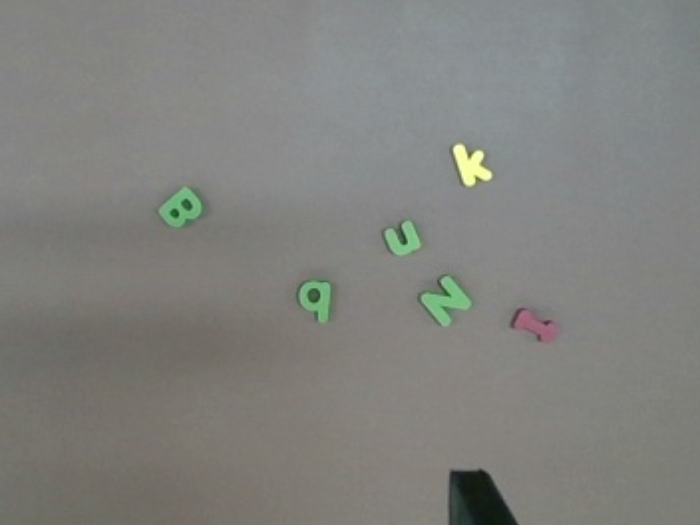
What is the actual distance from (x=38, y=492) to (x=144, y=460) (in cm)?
9.4

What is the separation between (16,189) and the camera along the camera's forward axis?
590 mm

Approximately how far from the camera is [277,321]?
617mm

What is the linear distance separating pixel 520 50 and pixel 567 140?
3.07 inches

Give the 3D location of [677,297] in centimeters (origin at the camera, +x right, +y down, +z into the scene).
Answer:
(25.3, 2.6, 62.9)

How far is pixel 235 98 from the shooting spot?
0.587 m

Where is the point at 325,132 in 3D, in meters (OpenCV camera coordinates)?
(-0.020, -0.102, 0.595)

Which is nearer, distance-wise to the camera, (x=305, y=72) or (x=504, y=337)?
(x=305, y=72)

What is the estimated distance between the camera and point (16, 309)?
60.6 centimetres

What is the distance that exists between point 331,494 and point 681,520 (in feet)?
0.922

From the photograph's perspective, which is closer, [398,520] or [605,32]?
[605,32]

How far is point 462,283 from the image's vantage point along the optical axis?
2.030ft

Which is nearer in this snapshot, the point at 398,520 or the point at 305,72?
the point at 305,72

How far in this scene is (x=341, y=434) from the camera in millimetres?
634

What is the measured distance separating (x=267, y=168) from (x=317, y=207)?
5.0 cm

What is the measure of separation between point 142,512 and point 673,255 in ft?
1.550

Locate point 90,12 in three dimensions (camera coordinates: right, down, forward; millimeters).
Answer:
(-203, -195, 571)

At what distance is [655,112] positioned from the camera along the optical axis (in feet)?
1.985

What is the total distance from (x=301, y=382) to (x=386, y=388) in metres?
0.068

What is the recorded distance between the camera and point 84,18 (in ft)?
1.876

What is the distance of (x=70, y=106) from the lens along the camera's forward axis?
0.582m
